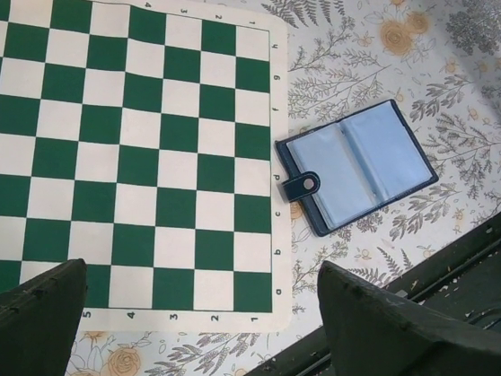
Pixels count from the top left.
1. How far forward of the tool tip is the card holder @ <355, 166>, along the tool axis? No need to be exact.
21 cm.
2. What distance separates the chessboard @ <101, 153> from the camera? No need to be exact.
35 cm.
3. Which way is the card holder @ <355, 166> from the fingertips, left or right, and how far? No need to be exact.
Right 16 cm.
